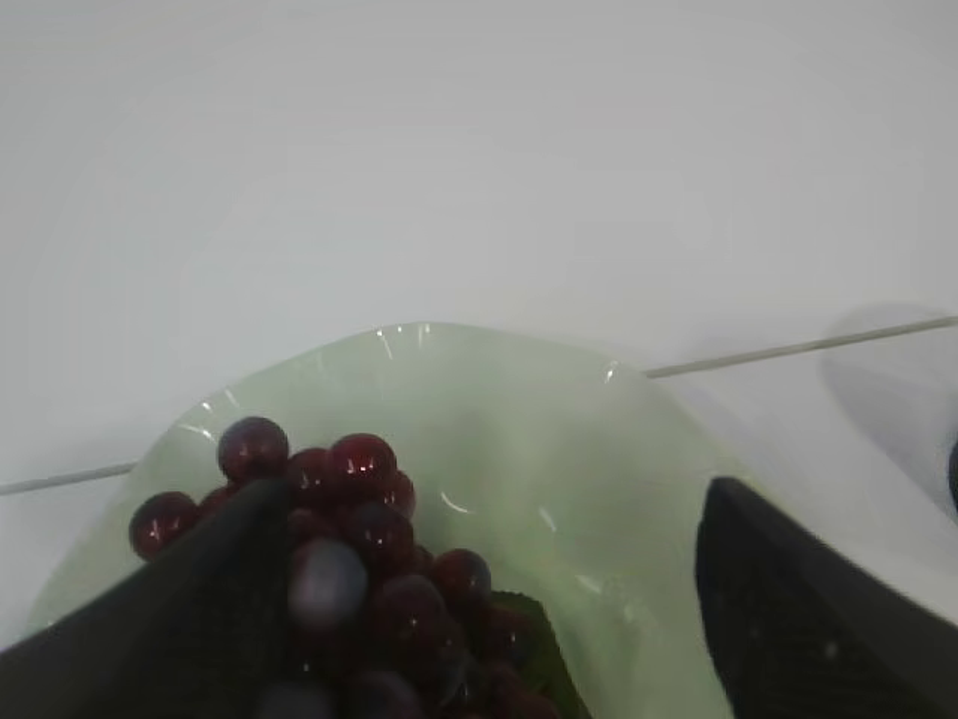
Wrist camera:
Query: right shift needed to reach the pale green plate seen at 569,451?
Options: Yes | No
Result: Yes
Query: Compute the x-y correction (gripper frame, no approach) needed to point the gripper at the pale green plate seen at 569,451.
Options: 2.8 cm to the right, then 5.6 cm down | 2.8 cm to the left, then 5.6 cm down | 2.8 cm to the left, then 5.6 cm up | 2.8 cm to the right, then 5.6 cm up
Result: 2.8 cm to the right, then 5.6 cm down
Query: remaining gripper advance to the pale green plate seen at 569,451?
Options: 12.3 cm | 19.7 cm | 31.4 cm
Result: 12.3 cm
